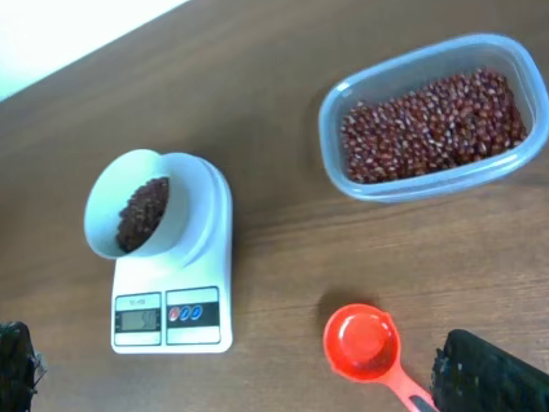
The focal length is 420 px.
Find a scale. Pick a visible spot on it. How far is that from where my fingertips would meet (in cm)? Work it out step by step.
Where the fingertips would meet: pixel (240, 348), depth ≈ 9.5 cm
Scale: pixel (171, 284), depth ≈ 45.1 cm
Ahead = object depth - fingertip depth = 45.1 - 9.5 = 35.6 cm
Right of the fingertips ≈ -7.4 cm
Down from the fingertips ≈ 6.2 cm
Total distance = sqrt(ahead^2 + right^2 + down^2) = sqrt(35.6^2 + (-7.4)^2 + 6.2^2) = 36.9 cm
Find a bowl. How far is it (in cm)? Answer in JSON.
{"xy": [470, 52], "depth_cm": 32.8}
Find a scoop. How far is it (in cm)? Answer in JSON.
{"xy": [361, 338], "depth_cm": 34.1}
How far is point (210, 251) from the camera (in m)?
0.438
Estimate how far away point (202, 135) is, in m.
0.538
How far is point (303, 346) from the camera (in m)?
0.380
